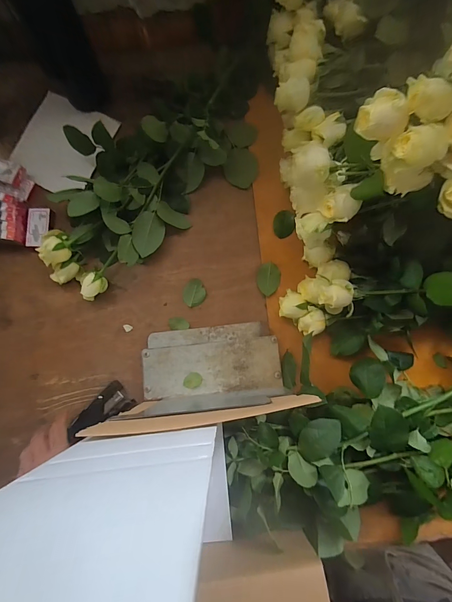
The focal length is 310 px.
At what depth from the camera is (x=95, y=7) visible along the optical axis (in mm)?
542

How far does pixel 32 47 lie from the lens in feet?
1.554

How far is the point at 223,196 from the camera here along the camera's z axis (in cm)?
55.6

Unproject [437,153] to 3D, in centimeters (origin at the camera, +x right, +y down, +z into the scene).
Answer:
(18.6, -13.0, 27.1)

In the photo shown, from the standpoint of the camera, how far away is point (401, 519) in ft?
1.541

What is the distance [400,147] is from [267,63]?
1.321ft

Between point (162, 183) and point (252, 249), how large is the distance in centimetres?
18.9

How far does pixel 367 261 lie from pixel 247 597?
18.10 inches

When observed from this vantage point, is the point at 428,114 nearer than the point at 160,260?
Yes

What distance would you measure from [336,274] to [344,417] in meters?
0.208

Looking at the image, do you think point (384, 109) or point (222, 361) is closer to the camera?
point (384, 109)

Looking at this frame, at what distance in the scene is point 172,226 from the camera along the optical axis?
1.756 feet

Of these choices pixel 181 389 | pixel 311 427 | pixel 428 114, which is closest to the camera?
pixel 428 114

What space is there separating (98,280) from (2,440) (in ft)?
1.038

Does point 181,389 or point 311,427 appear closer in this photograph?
point 311,427

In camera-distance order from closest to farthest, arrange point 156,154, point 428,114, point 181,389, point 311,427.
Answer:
point 428,114, point 311,427, point 181,389, point 156,154

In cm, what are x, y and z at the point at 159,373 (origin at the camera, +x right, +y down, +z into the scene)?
(-10.6, 11.5, 49.1)

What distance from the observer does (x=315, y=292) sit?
47.6 centimetres

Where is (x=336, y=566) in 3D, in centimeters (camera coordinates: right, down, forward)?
(15.2, 36.7, 42.5)

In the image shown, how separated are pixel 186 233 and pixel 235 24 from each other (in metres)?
0.357

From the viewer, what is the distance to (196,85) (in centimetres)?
54.0

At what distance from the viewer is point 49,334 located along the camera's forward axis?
51.8 centimetres

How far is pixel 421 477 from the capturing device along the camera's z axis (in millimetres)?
414
